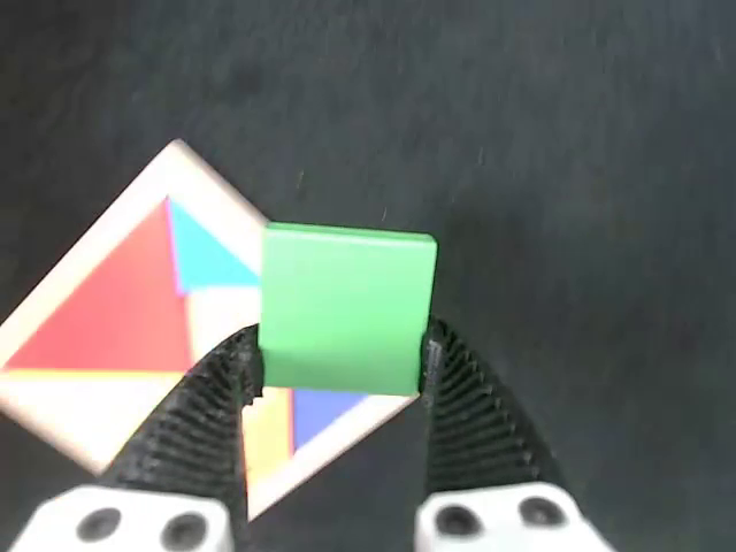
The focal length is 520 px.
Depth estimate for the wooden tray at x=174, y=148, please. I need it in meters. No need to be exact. 0.16 meters
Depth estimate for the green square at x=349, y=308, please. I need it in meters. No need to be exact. 0.12 meters
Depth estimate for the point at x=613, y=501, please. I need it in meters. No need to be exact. 0.22 meters
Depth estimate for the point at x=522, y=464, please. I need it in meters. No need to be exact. 0.09 meters
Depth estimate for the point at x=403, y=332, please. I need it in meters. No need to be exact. 0.13 meters
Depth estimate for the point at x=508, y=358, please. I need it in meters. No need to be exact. 0.20 meters
